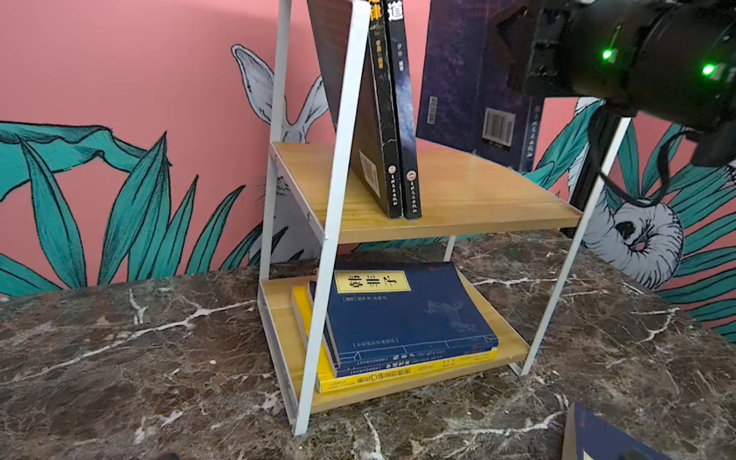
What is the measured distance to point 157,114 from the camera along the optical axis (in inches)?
20.97

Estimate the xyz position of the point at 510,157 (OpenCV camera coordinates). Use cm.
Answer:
(11.7, -5.6, 34.8)

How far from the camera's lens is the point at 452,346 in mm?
461

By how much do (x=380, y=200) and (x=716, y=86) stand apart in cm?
23.8

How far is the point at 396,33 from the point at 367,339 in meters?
0.276

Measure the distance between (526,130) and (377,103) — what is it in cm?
11.8

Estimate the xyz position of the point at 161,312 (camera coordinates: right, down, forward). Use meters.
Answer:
(-0.248, 0.093, 0.545)

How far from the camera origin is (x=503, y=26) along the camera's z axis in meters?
0.327

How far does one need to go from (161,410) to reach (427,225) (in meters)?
0.304

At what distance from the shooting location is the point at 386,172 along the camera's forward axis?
1.124 feet

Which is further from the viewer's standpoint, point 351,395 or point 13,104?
point 13,104

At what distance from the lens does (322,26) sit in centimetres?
36.3

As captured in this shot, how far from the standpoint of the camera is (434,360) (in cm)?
45.9

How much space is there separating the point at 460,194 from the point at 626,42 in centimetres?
22.3

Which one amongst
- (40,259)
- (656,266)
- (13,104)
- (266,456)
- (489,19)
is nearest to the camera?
(489,19)

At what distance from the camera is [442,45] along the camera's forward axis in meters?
0.406

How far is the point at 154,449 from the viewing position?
1.300 ft

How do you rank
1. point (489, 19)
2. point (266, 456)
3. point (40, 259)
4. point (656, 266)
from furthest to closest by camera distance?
point (656, 266), point (40, 259), point (266, 456), point (489, 19)

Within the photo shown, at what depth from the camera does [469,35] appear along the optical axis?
0.371 metres

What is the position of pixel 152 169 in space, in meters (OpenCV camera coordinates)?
(-0.264, -0.070, 0.556)

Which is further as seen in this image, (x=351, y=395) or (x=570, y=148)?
(x=570, y=148)

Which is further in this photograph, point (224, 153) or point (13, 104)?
point (224, 153)

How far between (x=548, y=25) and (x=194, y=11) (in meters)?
0.409
